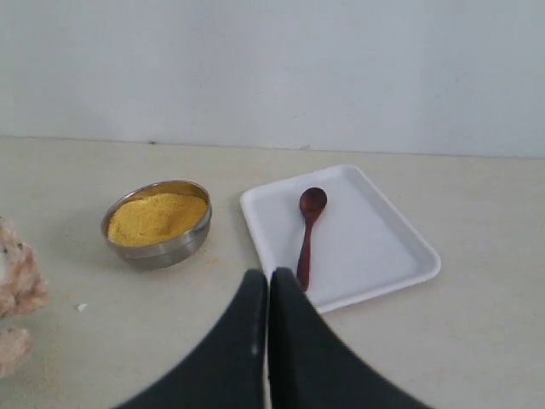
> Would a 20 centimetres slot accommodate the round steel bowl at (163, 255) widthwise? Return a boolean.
true
